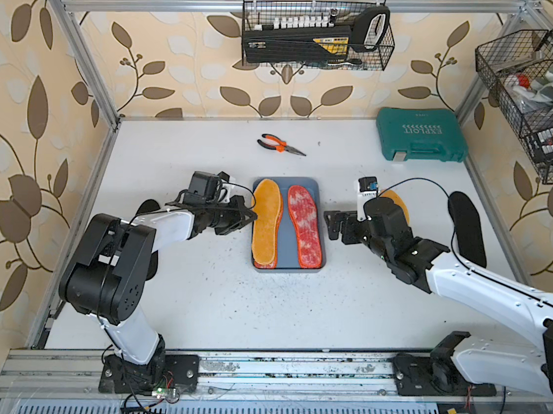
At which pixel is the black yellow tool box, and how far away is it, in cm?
(262, 44), 84.0 cm
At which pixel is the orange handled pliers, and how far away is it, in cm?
(280, 146), 114.4 cm
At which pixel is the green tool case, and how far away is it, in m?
(404, 133), 1.134 m
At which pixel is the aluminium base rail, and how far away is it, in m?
(17, 373), 0.771 m
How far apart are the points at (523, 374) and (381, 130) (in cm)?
75.4
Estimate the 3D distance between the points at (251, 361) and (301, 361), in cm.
10.6
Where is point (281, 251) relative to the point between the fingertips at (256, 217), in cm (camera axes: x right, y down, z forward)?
6.5, 9.1, 1.0
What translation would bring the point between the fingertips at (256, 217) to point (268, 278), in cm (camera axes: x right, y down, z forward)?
3.1, 14.2, -5.2
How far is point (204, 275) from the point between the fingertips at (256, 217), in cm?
19.3
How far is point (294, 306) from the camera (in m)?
0.848
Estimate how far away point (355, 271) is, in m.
0.903
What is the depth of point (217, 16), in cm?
98.0
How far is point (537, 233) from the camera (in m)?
0.919
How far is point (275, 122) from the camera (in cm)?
124.8
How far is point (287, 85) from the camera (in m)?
1.159
